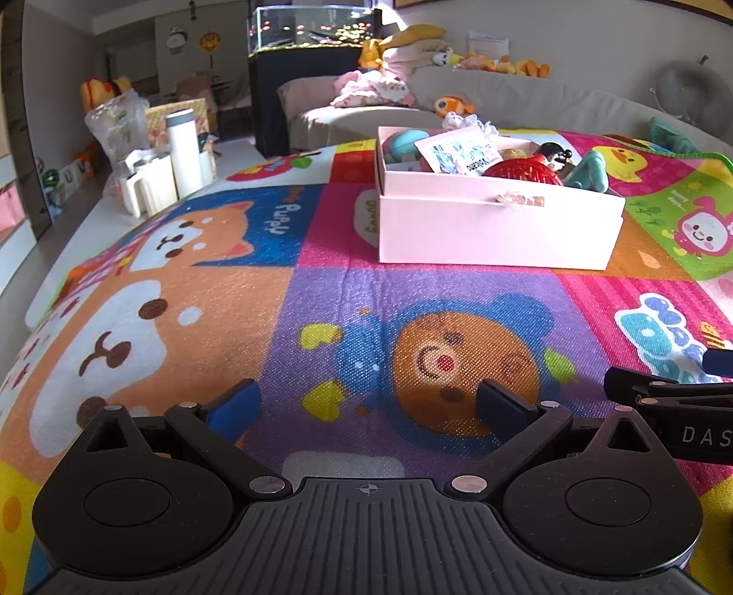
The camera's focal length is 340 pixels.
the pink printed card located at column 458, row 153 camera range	24.5 cm.
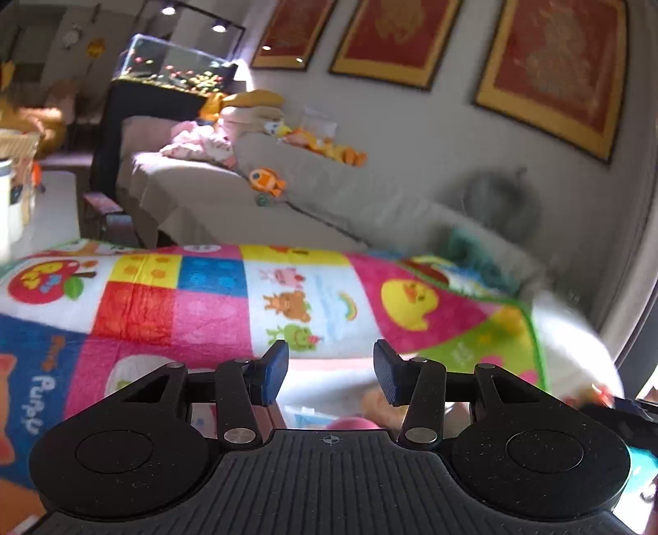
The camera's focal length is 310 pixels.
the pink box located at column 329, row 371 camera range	27.6 cm.
